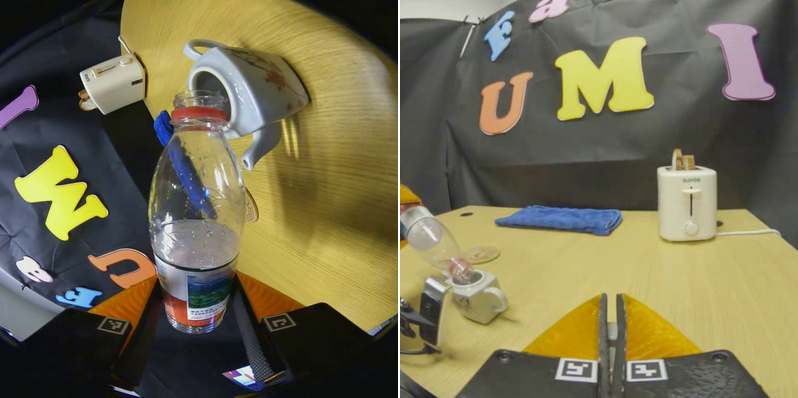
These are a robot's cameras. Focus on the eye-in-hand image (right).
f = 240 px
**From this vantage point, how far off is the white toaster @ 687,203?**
Close to 43.1 cm.

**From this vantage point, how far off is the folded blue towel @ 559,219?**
Close to 61.6 cm.

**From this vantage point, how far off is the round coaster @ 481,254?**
Close to 43.4 cm.

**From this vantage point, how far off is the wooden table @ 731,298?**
Close to 24.2 cm.

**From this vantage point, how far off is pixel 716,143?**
Close to 56.7 cm.

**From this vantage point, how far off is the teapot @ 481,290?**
Close to 21.8 cm.

